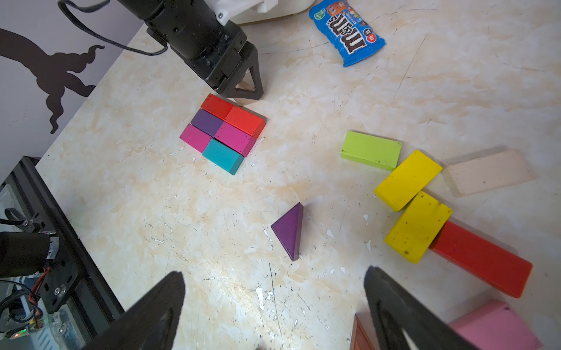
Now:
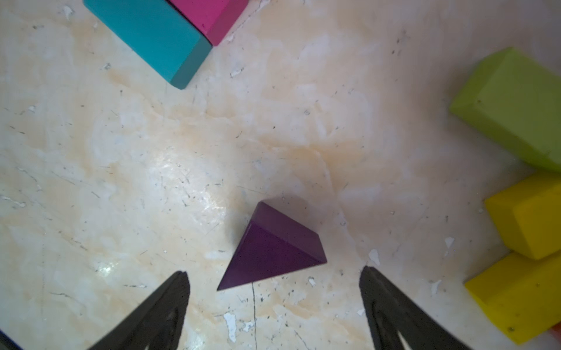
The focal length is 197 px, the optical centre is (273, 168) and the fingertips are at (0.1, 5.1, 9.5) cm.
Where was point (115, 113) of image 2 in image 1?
[207, 191]
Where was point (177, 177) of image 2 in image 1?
[231, 212]
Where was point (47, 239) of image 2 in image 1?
[170, 259]
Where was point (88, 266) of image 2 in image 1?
[187, 271]
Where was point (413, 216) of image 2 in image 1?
[342, 207]
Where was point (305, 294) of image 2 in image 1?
[298, 265]
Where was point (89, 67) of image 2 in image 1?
[199, 176]
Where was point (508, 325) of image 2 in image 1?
[403, 250]
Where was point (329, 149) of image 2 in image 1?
[295, 185]
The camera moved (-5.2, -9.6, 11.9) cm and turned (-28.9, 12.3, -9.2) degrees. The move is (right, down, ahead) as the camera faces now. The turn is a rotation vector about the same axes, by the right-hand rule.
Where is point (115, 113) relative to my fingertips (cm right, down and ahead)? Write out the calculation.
Match in image 1: (207, 191)
Lens distortion: small, but non-square pixels can throw off triangulation
Depth ≈ 12.4 cm
Right of the camera ≈ -10.0 cm
Down from the camera ≈ -3.2 cm
From the fingertips = (right, down, depth) - fingertips = (-10.0, -3.2, 12.4) - (0.1, 5.1, 9.5) = (-10.1, -8.3, 2.9) cm
Between the fingers? no
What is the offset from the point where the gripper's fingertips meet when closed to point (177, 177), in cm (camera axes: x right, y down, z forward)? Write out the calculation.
Match in image 1: (231, 212)
Lens distortion: small
Without the rotation = (231, 212) rotated by (28.9, -12.3, 9.2) degrees = (183, 98)
Disparity in y = 98 - 177 = -79 px
Pixels from centre = 98 - 168 = -70 px
Depth = (focal length · move down - pixels from centre · move ahead) / disparity = (197 · (-9.6) - (-70) · 11.9) / (-79) = (-1891.2 - (-833)) / (-79) = -1058.2 / (-79) = 13.4 cm
Right of the camera = (x - centre x) · depth / focal length = (177 - 273) · 13.4 / 197 = -6.5 cm
Down from the camera = (y - centre y) · depth / focal length = (177 - 168) · 13.4 / 197 = 0.6 cm
From the fingertips = (right, down, depth) - fingertips = (-6.5, 0.6, 13.4) - (0.1, 5.1, 9.5) = (-6.6, -4.5, 3.9) cm
Between the fingers? no
